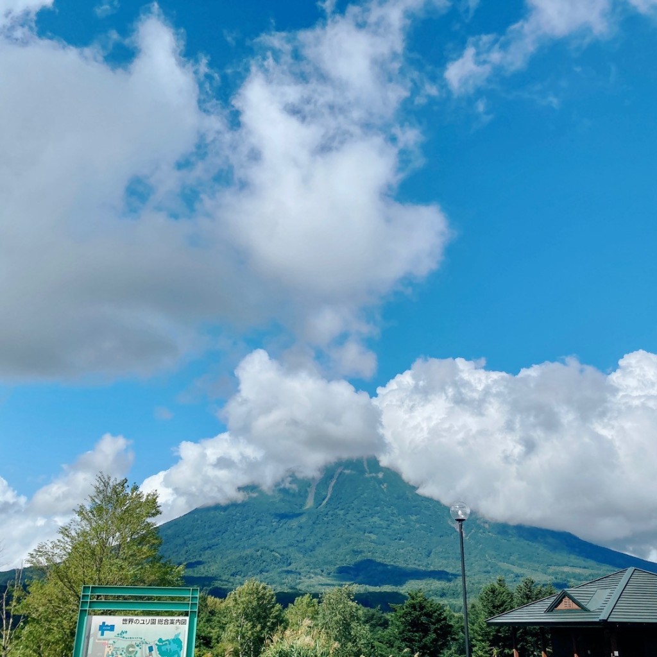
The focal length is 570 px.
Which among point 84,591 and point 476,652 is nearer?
point 84,591

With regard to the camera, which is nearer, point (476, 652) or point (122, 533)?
point (122, 533)

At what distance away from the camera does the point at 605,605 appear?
24.5 meters

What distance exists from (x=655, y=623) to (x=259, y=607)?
61.6 meters

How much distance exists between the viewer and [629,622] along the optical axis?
22172mm

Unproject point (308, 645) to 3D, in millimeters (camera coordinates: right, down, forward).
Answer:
(-508, 7967, 14273)

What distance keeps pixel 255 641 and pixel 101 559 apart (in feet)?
163

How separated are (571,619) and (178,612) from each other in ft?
62.0

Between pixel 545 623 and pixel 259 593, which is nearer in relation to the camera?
pixel 545 623

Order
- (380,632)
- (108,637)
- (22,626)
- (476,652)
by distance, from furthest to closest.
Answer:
(380,632) > (476,652) > (22,626) > (108,637)

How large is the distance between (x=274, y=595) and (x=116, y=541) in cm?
6113

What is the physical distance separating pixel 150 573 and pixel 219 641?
5261cm

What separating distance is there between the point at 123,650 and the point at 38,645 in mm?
13249

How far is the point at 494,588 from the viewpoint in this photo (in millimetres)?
59000

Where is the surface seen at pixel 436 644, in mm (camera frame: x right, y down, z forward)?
(9623, 28126, 50594)

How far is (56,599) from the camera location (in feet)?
74.4

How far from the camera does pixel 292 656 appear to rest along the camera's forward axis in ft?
45.9

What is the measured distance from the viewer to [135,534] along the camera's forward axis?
2553 centimetres

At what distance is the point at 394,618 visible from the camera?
53.0 metres

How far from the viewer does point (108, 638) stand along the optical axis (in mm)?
12906

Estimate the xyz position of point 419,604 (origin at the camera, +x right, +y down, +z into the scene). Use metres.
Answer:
(8.30, 25.24, 51.94)

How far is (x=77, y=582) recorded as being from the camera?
22.6m

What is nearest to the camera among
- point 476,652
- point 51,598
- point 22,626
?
point 51,598
